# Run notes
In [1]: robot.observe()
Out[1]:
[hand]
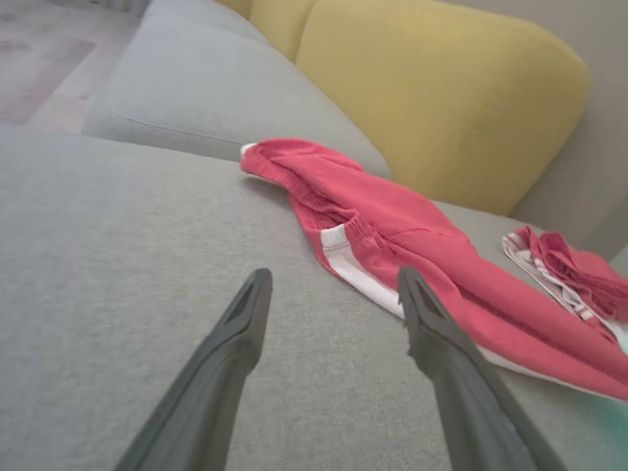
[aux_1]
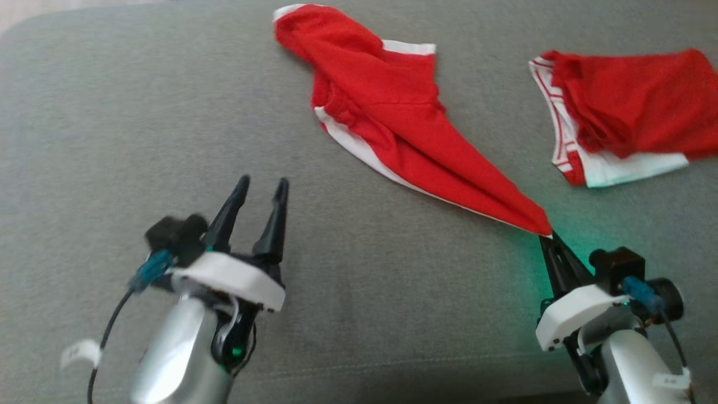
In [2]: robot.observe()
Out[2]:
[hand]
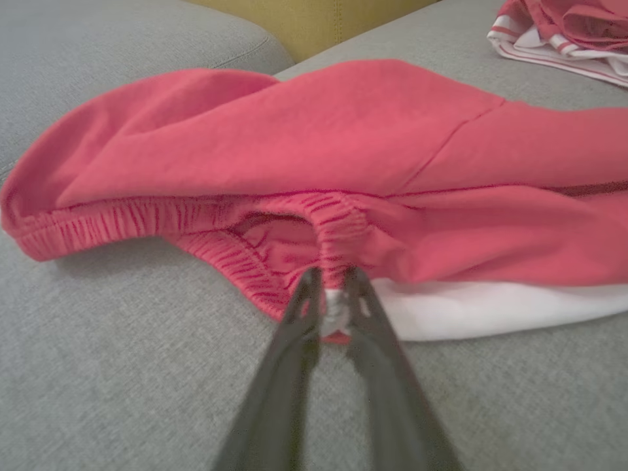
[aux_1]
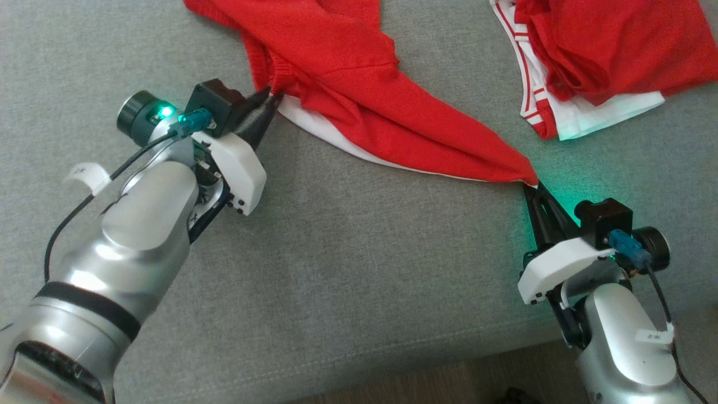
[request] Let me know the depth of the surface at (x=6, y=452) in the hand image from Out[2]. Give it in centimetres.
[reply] approximately 10 centimeters
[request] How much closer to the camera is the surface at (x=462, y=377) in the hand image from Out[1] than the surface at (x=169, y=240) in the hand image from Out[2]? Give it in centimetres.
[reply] 8 centimeters
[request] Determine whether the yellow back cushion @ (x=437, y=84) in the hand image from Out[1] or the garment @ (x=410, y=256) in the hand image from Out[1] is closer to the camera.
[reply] the garment
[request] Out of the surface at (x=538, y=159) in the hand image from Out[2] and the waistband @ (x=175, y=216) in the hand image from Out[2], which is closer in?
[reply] the surface at (x=538, y=159) in the hand image from Out[2]
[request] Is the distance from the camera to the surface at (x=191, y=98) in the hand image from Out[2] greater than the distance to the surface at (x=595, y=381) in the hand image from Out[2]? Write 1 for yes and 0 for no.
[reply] 1
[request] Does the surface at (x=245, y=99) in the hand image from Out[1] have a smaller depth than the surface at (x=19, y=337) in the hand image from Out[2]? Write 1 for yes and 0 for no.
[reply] 0
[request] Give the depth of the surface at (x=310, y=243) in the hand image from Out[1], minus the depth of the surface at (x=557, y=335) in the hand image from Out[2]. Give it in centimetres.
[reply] 16 centimeters
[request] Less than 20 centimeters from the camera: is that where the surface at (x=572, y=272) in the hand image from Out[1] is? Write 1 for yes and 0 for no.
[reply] 0
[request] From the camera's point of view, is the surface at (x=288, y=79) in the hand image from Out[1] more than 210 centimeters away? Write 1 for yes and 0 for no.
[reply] 0
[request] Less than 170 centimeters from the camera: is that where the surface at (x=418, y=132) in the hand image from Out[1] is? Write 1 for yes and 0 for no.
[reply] 1
